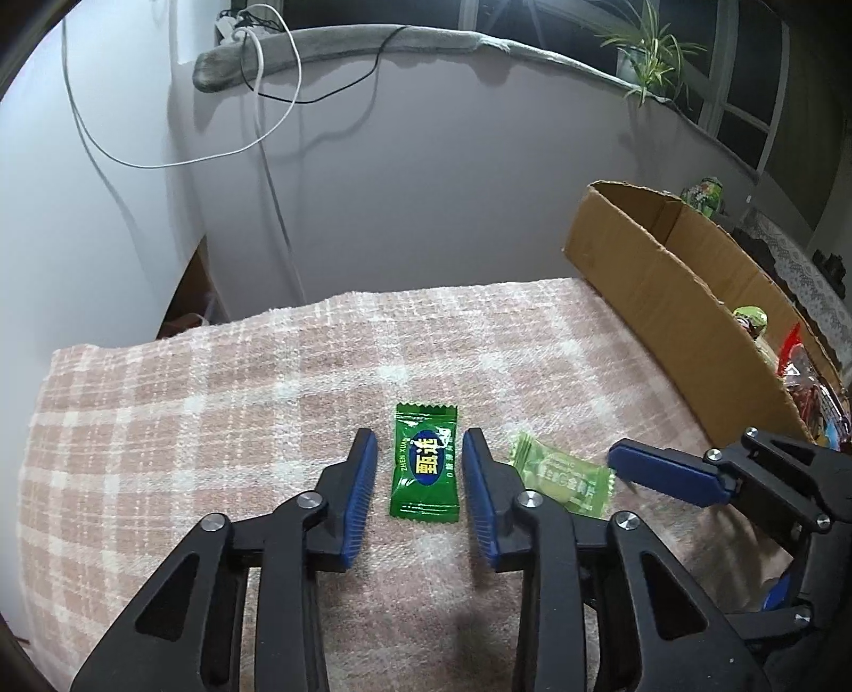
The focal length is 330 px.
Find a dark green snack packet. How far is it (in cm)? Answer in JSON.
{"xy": [424, 493], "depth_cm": 10.7}
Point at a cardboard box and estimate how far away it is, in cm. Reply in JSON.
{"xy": [664, 265], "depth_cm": 13.2}
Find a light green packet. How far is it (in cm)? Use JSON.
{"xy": [581, 486], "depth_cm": 11.1}
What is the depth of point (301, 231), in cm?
51.5
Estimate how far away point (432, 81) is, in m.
0.36
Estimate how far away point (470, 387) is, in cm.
14.2
